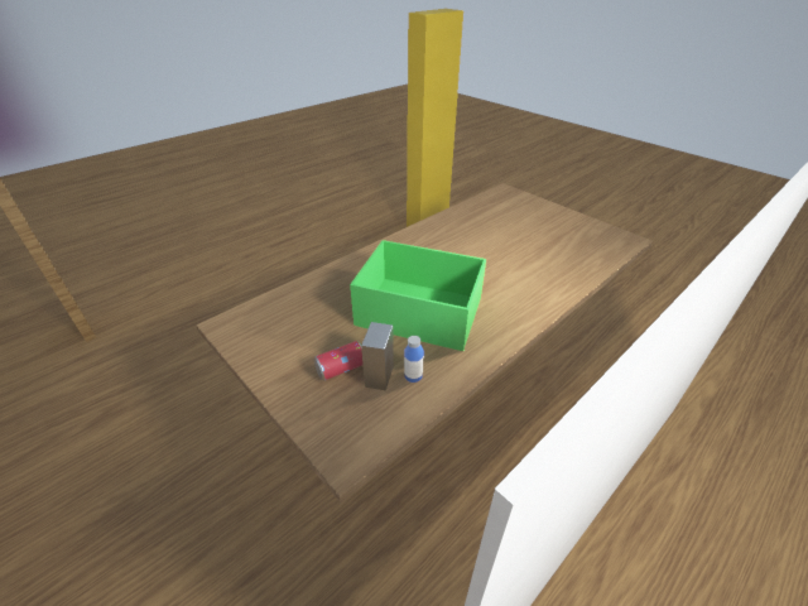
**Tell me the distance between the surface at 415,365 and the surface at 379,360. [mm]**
102

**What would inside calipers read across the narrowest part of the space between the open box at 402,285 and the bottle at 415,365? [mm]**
104

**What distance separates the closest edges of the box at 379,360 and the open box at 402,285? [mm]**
115

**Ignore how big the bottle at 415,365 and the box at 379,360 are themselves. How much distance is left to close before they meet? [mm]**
34

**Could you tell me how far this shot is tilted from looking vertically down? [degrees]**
51

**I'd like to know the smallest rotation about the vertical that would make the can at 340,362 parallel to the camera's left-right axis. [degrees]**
30

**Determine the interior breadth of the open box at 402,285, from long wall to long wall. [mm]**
233

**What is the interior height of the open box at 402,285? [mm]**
143

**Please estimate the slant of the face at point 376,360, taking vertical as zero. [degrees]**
0

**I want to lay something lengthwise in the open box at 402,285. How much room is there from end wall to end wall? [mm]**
315

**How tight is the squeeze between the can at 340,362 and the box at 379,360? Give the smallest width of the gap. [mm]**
13

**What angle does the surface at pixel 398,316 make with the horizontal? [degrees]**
90

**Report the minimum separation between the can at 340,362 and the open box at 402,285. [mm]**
103

